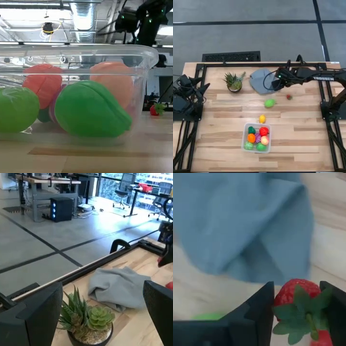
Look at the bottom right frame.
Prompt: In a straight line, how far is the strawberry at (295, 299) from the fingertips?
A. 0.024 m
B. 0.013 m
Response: A. 0.024 m

